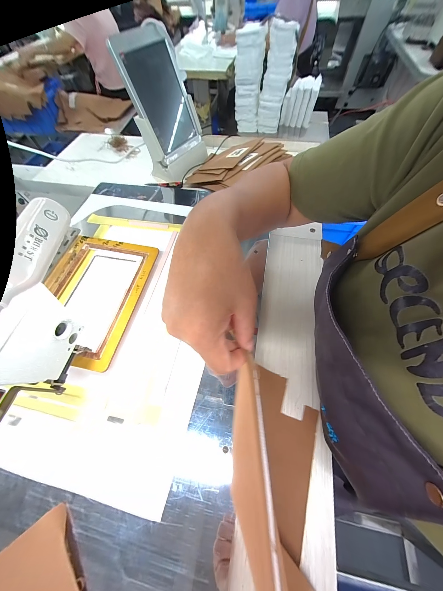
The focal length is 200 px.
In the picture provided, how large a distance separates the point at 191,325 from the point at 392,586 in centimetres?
65.8

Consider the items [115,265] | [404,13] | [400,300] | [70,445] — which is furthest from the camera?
[404,13]

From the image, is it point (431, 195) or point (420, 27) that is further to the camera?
point (420, 27)

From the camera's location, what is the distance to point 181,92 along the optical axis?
1.533 feet

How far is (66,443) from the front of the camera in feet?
0.841

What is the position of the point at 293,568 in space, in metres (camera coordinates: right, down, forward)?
(0.072, 0.270, 0.193)

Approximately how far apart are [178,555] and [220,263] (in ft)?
1.011

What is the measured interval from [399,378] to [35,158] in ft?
9.759

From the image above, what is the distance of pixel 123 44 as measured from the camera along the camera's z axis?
15.92 inches

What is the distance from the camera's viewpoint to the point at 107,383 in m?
0.283

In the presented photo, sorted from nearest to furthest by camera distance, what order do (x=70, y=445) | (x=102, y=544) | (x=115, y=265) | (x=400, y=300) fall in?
(x=400, y=300) → (x=102, y=544) → (x=70, y=445) → (x=115, y=265)

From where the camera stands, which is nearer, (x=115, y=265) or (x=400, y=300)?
(x=400, y=300)

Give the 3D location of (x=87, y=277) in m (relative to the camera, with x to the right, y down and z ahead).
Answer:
(-0.259, -0.035, 0.378)

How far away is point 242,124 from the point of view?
129.2 cm

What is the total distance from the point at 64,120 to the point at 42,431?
219.2cm

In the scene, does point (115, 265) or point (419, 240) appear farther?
point (115, 265)

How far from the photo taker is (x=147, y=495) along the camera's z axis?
22.9 centimetres

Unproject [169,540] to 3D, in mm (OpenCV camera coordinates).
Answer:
(-57, 266, 212)

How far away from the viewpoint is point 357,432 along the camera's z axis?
0.175 metres

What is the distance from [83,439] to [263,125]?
5.666 feet

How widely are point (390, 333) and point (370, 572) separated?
0.562 m

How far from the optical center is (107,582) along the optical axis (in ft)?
0.659

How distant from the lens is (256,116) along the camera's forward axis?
1258 millimetres
